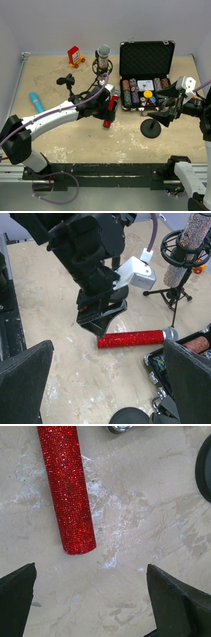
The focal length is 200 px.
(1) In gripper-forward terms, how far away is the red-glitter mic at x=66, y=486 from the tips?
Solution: 92 millimeters
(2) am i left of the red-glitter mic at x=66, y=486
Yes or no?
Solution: No
